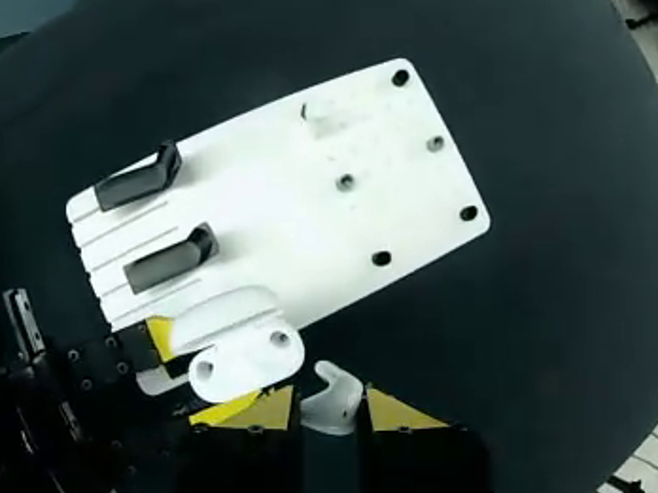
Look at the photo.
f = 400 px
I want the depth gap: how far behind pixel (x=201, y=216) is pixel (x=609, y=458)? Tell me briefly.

60 millimeters more distance.

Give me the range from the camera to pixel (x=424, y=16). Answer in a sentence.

The camera is 319 millimeters from pixel (x=424, y=16).

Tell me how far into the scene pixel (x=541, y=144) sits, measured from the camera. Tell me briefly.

About 329 millimeters from the camera.

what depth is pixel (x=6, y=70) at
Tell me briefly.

Looks like 257 millimeters.

